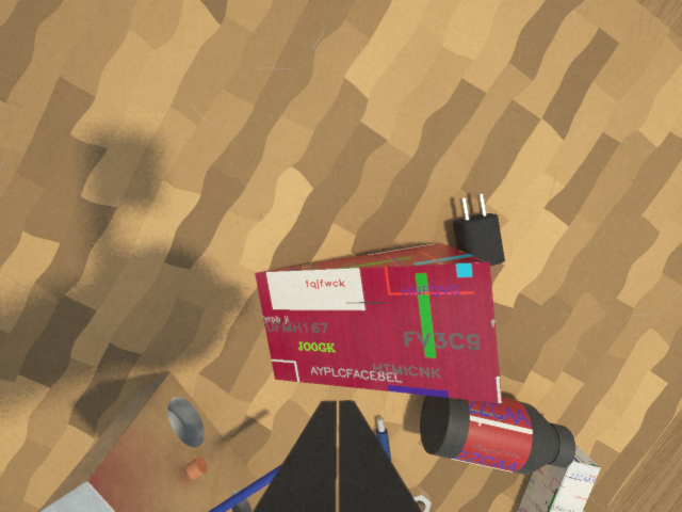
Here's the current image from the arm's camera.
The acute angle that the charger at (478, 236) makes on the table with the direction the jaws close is 78 degrees.
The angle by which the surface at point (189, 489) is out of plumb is 0 degrees.
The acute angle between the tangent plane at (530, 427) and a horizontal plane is 44 degrees.
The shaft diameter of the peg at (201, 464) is 1.1 centimetres.
